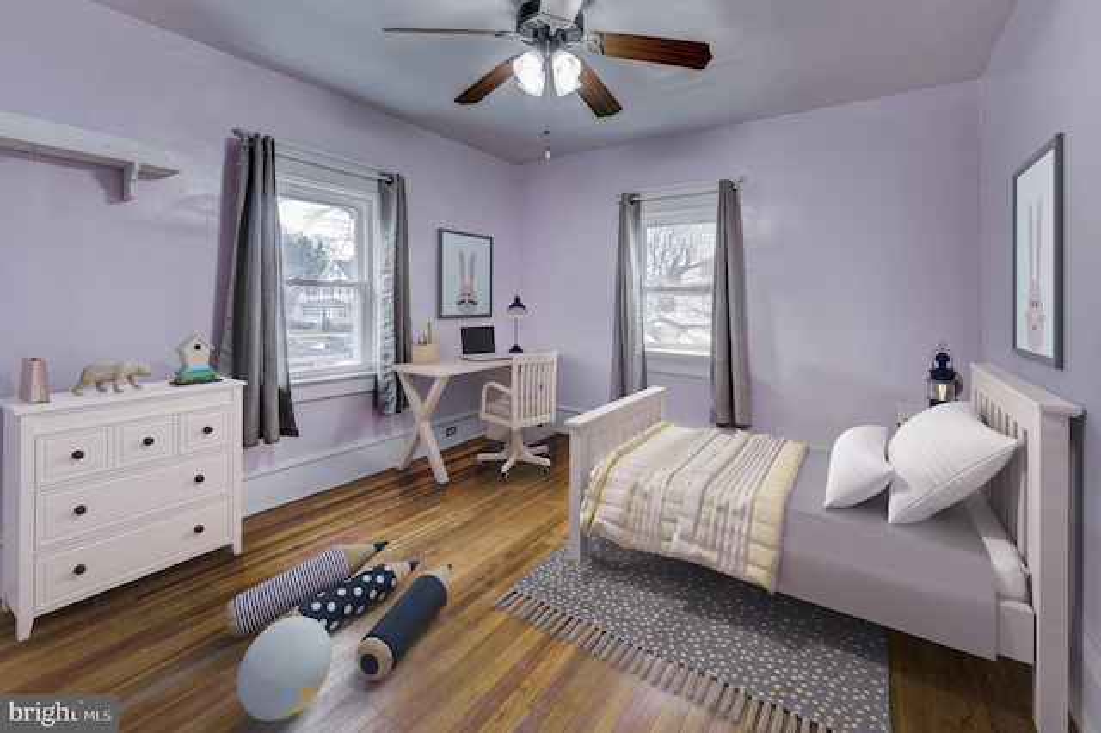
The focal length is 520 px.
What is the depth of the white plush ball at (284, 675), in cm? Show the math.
Endpoints: (284, 617), (284, 719)
Physical size ≈ 28.7 cm
Apparent size = 719 - 617 = 102 px
Depth = focal length × physical size / apparent size = 520 × 28.7 / 102 = 146.3 cm
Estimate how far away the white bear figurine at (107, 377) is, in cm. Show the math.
Endpoints: (78, 379), (152, 373)
Physical size ≈ 30.8 cm
Apparent size = √((152 - 78)² + (379 - 373)²) = 74 px
Depth = focal length × physical size / apparent size = 520 × 30.8 / 74 = 216.4 cm
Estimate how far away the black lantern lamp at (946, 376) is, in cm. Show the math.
Endpoints: (943, 344), (943, 403)
Physical size ≈ 29.8 cm
Apparent size = 403 - 344 = 59 px
Depth = focal length × physical size / apparent size = 520 × 29.8 / 59 = 262.6 cm
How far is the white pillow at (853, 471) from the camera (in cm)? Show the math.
Endpoints: (857, 426), (857, 505)
Physical size ≈ 28.3 cm
Apparent size = 505 - 426 = 79 px
Depth = focal length × physical size / apparent size = 520 × 28.3 / 79 = 186.3 cm
